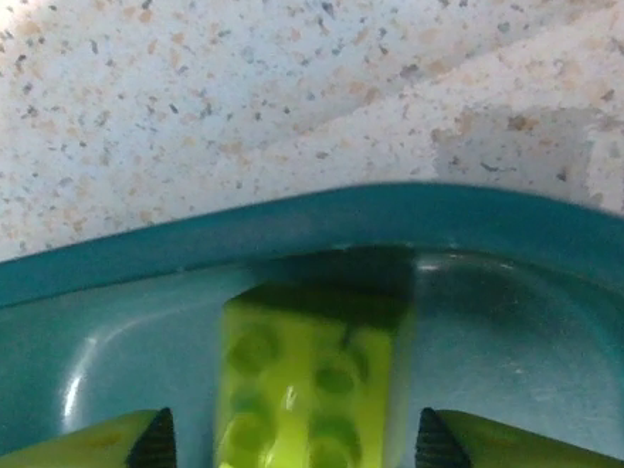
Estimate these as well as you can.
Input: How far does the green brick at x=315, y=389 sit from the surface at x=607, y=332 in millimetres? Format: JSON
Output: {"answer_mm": 55}
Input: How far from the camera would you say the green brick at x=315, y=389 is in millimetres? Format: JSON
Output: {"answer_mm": 107}
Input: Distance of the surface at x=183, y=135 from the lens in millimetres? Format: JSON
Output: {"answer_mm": 132}
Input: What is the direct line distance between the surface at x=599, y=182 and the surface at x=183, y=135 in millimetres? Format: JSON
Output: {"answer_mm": 90}
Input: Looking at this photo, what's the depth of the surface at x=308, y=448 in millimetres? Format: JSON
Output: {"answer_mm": 109}
